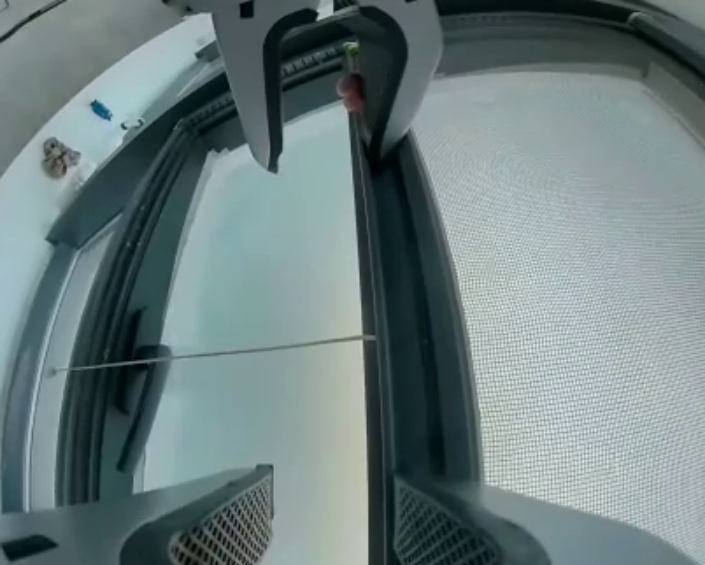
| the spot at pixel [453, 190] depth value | 9.6 in. |
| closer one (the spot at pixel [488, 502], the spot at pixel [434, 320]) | The spot at pixel [488, 502]. |
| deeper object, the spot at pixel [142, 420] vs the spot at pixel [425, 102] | The spot at pixel [425, 102]. |
